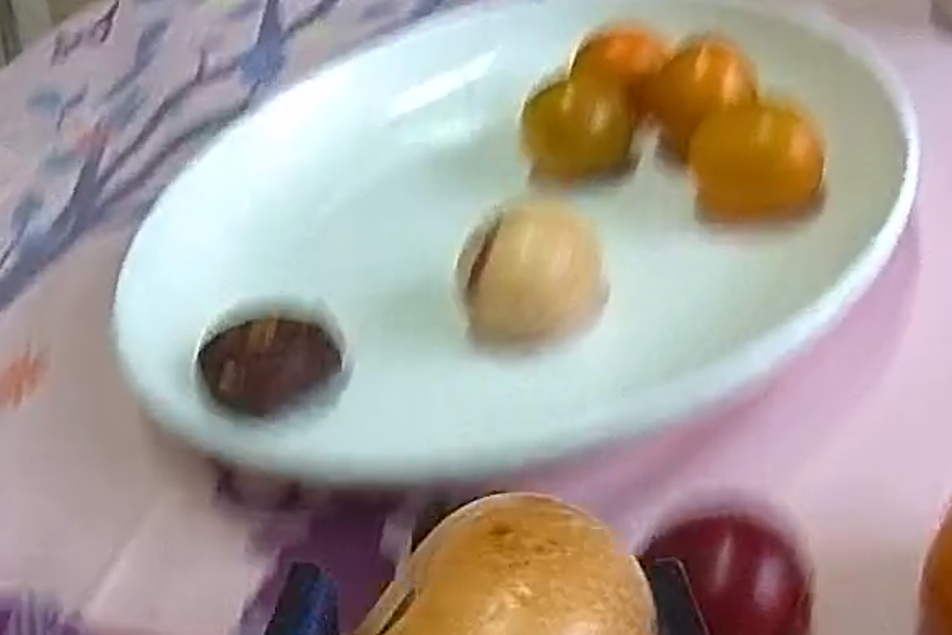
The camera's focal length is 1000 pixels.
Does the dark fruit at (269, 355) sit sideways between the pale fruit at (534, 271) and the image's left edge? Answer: yes
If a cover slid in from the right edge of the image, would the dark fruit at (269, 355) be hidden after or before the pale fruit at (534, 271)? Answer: after
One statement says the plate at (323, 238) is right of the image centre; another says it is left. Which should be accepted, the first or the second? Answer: the second
